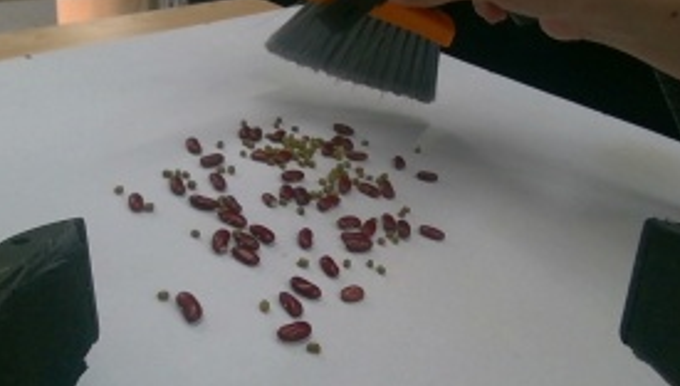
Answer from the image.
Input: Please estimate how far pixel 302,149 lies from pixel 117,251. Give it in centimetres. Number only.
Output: 16.0
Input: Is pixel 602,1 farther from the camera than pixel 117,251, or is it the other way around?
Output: pixel 602,1
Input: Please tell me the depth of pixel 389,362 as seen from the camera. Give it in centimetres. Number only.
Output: 23.4
